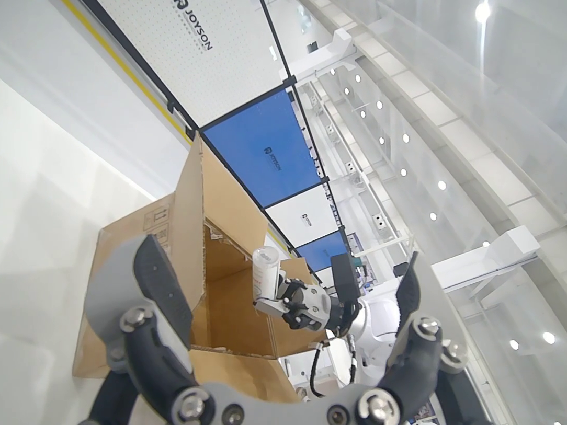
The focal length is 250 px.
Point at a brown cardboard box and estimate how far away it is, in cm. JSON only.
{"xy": [219, 241], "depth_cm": 50.8}
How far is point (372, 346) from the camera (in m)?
0.417
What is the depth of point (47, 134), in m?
0.386
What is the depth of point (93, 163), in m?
0.455
